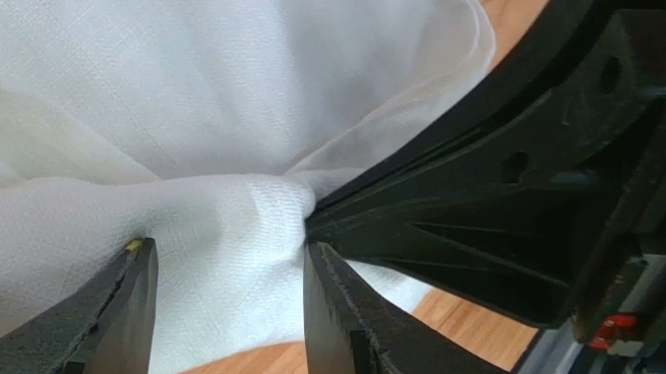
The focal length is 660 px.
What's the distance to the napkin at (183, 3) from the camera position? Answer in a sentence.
The camera sees the napkin at (183, 3) at a depth of 18.8 centimetres.

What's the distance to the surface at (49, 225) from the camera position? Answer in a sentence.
The camera sees the surface at (49, 225) at a depth of 13.9 centimetres.

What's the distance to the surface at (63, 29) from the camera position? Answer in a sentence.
The camera sees the surface at (63, 29) at a depth of 16.1 centimetres.

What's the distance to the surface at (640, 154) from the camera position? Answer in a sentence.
The camera sees the surface at (640, 154) at a depth of 14.7 centimetres.

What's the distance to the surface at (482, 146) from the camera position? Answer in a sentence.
The camera sees the surface at (482, 146) at a depth of 16.8 centimetres.

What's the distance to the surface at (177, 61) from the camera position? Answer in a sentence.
The camera sees the surface at (177, 61) at a depth of 18.8 centimetres.

